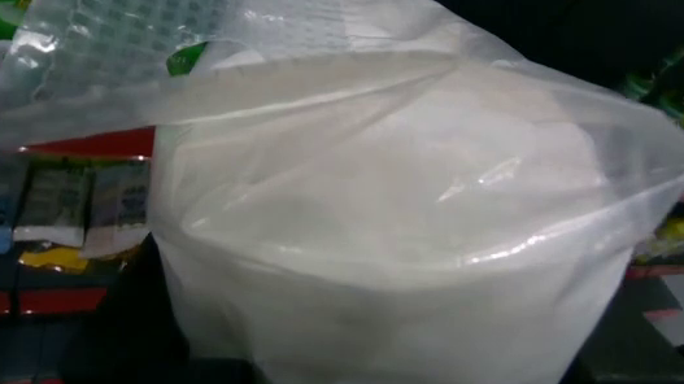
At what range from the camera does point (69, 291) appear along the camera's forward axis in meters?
0.653

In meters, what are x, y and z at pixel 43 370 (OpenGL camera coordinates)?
(-0.471, -0.282, -0.645)

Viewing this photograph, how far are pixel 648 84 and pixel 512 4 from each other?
9.69 inches

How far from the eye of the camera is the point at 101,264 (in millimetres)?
675

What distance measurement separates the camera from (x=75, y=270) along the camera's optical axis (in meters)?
0.661

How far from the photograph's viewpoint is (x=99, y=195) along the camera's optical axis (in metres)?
0.692

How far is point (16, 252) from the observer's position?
2.064ft

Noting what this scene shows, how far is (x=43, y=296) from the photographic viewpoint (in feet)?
2.092

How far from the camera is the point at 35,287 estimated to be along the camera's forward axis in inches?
24.92

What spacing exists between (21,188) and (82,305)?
0.212 m

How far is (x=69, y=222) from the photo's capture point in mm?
657

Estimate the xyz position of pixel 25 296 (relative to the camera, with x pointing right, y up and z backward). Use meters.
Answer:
(-0.489, -0.162, -0.626)

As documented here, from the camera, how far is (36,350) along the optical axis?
25.26 inches

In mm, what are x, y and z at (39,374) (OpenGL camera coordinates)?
(-473, -285, -639)
